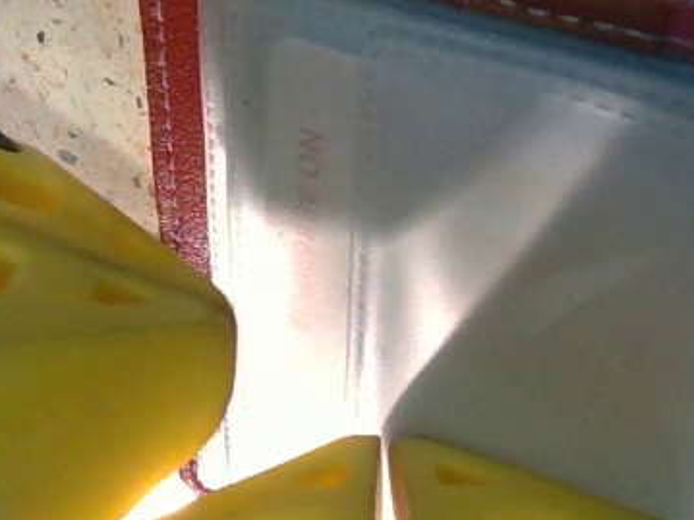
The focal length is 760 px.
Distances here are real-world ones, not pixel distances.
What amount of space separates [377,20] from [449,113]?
0.011 m

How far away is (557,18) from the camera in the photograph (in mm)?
63

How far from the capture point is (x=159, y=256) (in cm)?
8.5

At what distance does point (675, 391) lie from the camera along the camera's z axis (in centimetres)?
6.8

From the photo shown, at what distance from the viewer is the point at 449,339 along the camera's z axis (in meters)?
0.081

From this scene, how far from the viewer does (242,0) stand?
0.262 feet

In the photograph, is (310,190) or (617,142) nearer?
(617,142)

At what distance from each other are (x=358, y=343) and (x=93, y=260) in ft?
0.105

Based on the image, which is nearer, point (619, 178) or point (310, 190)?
point (619, 178)

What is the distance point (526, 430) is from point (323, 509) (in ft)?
0.074

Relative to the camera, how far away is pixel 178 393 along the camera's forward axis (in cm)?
7.8

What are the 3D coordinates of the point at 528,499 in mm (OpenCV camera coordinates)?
(17, 23, 74)

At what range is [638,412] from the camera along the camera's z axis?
0.071 meters

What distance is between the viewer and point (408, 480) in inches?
3.11

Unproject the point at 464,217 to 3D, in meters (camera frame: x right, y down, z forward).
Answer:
(0.012, -0.004, 0.073)

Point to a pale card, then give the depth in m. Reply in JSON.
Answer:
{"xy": [304, 186], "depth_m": 0.085}

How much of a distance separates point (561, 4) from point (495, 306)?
30 millimetres
